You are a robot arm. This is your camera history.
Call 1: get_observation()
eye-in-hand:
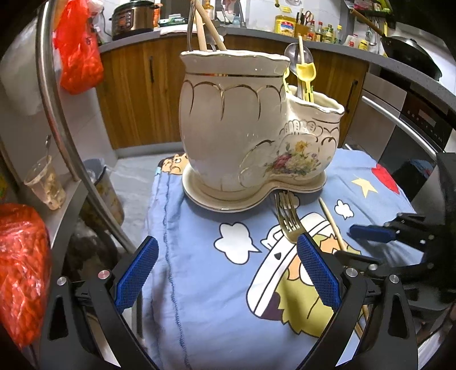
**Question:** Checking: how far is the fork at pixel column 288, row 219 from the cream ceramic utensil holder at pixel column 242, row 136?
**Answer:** 11.3 cm

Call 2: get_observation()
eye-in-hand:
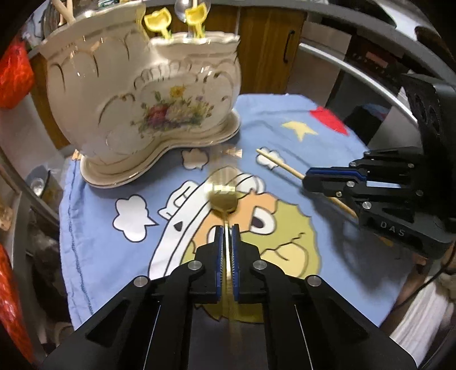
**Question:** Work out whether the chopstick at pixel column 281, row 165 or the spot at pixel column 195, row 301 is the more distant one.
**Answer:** the chopstick at pixel column 281, row 165

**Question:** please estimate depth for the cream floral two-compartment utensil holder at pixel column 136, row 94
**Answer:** 9.1 cm

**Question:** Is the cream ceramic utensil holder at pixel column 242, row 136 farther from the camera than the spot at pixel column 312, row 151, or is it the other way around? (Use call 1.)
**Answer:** the spot at pixel column 312, row 151

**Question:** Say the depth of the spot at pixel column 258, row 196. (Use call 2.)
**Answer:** 16.1 cm

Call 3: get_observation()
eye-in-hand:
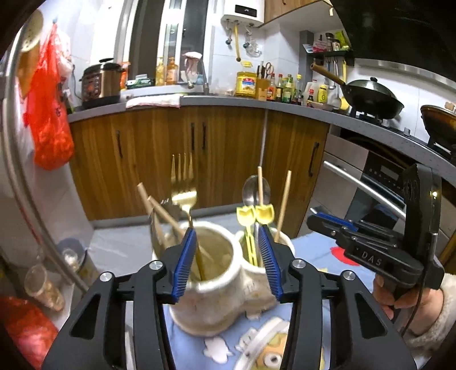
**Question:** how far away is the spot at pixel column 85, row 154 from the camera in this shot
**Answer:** 71.5 cm

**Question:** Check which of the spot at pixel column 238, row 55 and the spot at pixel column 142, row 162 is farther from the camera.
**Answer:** the spot at pixel column 238, row 55

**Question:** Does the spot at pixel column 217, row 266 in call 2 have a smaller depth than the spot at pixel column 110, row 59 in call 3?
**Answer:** yes

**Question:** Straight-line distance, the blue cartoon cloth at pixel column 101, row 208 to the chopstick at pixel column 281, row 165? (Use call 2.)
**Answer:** 18.6 cm

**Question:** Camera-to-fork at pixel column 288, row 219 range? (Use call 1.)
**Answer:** 18.4 cm

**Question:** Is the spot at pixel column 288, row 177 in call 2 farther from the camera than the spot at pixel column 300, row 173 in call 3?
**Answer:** no

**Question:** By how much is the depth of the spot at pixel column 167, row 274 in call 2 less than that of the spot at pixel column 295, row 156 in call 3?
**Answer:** 66.8 cm

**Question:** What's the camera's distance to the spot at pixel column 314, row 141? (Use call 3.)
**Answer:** 64.9 cm

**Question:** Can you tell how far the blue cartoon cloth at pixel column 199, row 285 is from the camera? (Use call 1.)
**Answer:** 13.1 cm

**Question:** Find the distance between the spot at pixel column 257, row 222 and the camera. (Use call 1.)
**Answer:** 18.1 cm

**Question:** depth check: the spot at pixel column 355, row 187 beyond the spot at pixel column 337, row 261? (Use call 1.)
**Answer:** yes

